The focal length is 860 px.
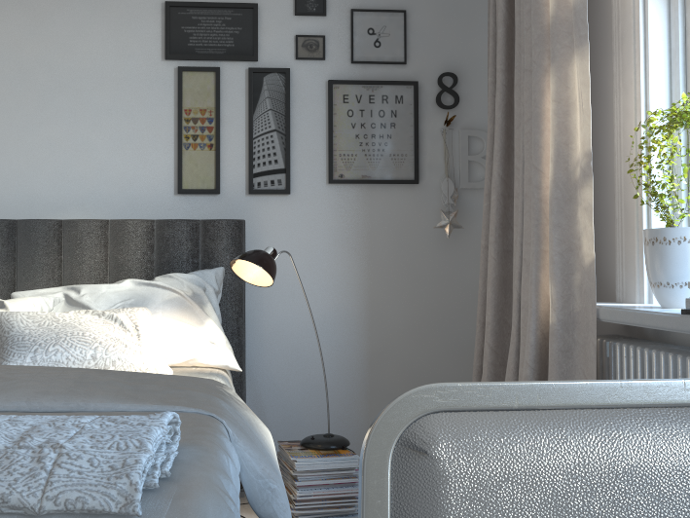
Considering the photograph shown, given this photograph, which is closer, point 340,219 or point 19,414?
point 19,414

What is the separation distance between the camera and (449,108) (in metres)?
3.49

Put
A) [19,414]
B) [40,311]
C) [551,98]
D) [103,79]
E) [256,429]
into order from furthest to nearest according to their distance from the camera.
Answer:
[103,79] → [40,311] → [551,98] → [256,429] → [19,414]

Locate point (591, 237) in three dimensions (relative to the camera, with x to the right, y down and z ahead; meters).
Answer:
(0.69, -0.06, 2.44)

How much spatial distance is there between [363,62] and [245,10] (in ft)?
1.69

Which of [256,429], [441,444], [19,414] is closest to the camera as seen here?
[441,444]

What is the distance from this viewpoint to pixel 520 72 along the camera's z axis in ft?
9.67

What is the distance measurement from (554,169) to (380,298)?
3.63 feet

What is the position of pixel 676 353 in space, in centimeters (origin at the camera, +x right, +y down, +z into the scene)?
(80, 23, 212)

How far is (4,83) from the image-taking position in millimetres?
3309

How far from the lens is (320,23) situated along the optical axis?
3.45 meters

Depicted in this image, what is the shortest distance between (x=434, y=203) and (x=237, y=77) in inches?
36.9

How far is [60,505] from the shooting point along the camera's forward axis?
120 centimetres

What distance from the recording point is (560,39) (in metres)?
2.56

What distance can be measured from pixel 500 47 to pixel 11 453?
90.2 inches

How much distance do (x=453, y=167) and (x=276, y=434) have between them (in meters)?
1.28

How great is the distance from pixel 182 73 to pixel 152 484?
2.38 meters

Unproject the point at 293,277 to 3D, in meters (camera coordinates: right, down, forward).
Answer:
(-0.21, 0.08, 3.43)

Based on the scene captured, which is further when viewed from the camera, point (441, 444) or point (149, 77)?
point (149, 77)

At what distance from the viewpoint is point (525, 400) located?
463 mm

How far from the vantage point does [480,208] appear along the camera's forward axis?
352cm

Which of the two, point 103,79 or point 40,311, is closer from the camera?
point 40,311

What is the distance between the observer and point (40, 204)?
3320 mm
